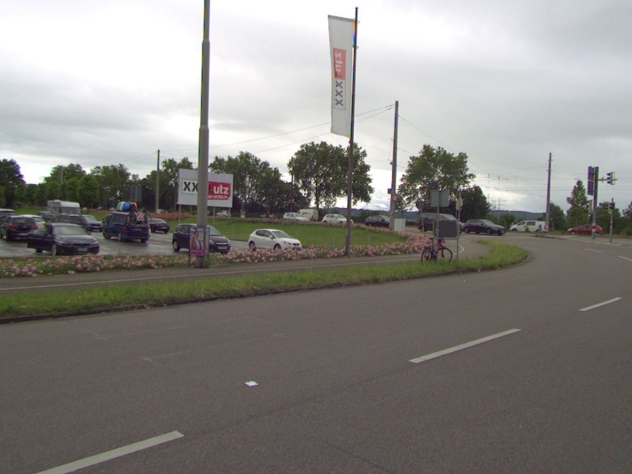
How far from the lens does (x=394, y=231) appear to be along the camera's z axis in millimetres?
40171

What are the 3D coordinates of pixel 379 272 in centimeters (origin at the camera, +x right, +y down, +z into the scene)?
(194, 106, 1502)

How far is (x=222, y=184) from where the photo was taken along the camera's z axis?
62.1 metres

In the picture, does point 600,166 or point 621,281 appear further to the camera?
point 600,166

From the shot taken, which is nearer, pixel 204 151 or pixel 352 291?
pixel 352 291

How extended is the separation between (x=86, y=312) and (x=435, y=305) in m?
6.75

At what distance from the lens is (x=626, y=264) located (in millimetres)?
21278

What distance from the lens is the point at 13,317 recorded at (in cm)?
749

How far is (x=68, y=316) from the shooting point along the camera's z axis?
26.2 feet

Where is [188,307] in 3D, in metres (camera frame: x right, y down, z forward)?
(-2.45, 1.30, 9.15)

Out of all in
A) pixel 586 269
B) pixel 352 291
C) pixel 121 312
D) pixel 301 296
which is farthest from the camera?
pixel 586 269

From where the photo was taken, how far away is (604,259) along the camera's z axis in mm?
23609

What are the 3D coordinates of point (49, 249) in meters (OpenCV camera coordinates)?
(-11.58, 0.52, 20.24)

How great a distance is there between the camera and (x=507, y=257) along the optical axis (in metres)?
22.0

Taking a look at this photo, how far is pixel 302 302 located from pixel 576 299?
612cm

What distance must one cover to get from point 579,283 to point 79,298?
13496mm

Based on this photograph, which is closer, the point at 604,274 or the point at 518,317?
the point at 518,317

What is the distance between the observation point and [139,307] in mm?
8998

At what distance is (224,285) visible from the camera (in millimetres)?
10922

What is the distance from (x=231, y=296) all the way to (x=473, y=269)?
36.5 ft

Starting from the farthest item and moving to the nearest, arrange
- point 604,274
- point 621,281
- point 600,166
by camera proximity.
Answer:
1. point 600,166
2. point 604,274
3. point 621,281

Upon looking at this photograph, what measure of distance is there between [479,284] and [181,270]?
8.66 metres

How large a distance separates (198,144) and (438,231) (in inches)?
369
